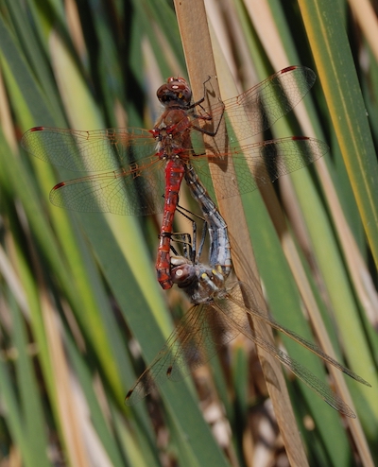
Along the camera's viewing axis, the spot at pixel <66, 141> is 13.8 cm out.
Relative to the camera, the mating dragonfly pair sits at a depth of 14.4 cm.
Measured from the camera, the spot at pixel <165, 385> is 12.7 cm away.
